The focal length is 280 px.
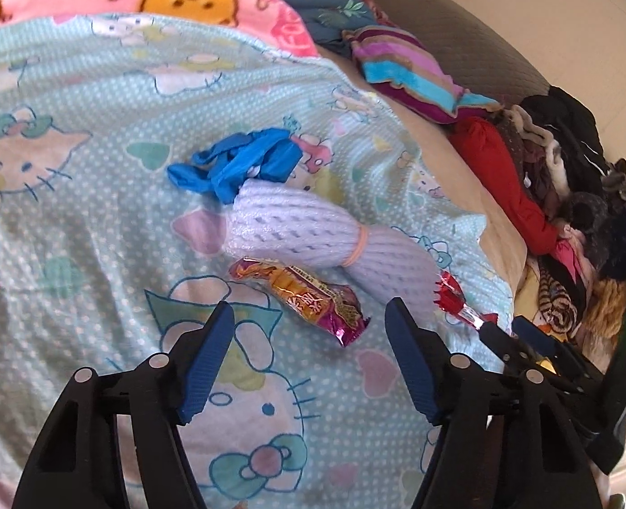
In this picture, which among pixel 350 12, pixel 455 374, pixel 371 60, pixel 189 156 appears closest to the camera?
pixel 455 374

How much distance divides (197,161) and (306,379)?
0.439 feet

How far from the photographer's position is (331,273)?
0.544 ft

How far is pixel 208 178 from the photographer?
0.478 ft

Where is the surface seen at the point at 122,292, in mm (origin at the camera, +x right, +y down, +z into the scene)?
(-87, 19, 105)

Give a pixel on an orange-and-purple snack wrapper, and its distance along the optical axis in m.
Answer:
[302, 301], 0.138 m

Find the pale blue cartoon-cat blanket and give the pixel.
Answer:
(81,204)

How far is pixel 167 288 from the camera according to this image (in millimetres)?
120

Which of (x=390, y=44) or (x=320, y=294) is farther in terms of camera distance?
(x=390, y=44)

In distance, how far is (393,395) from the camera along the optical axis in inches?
5.97

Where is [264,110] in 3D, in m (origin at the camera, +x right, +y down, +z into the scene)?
(-0.044, -0.130, 0.225)

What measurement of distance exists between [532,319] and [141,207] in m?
1.015

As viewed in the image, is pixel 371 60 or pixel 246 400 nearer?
pixel 246 400

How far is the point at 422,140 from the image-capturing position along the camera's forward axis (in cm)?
53.0

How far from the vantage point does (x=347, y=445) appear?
4.80 inches

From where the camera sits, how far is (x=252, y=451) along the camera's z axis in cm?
9.9

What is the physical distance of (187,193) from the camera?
5.97 inches

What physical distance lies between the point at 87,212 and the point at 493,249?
0.546 m

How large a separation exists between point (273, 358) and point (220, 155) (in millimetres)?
109

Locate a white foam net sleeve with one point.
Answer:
[302,236]

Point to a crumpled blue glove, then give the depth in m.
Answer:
(243, 164), 0.130 m
